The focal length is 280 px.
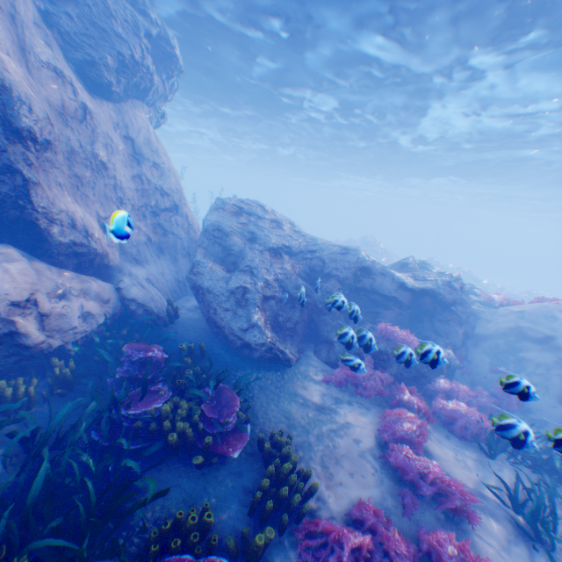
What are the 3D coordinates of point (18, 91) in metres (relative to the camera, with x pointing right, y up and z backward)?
(-5.37, 3.86, -5.74)

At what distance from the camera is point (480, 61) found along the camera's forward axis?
39.0 feet

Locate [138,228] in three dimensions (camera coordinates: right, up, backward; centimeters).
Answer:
(-533, 195, -1049)

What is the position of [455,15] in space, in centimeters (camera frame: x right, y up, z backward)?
(605, 922, -976)

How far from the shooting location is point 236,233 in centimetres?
1066

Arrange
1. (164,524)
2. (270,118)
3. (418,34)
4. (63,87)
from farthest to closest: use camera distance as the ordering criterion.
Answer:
(270,118) > (418,34) > (63,87) > (164,524)

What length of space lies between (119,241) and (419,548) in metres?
6.28

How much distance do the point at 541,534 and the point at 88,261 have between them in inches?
473

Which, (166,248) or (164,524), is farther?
(166,248)

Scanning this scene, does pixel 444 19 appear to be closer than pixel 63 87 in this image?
No

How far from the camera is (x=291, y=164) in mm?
40625

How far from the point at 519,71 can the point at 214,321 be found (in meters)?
16.5

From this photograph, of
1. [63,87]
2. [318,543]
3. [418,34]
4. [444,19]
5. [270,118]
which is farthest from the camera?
[270,118]

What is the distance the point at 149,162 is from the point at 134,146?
2.42ft

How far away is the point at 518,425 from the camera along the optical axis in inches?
169

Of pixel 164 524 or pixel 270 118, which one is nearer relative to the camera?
pixel 164 524

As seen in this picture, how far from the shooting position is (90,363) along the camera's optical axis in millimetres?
6727

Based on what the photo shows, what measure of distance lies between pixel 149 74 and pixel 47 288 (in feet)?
30.7

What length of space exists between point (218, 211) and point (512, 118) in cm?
1813

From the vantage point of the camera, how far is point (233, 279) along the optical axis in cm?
912

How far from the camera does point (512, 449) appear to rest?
7312 millimetres

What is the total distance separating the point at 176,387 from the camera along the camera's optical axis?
5.86 m

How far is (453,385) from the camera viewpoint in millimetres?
8508
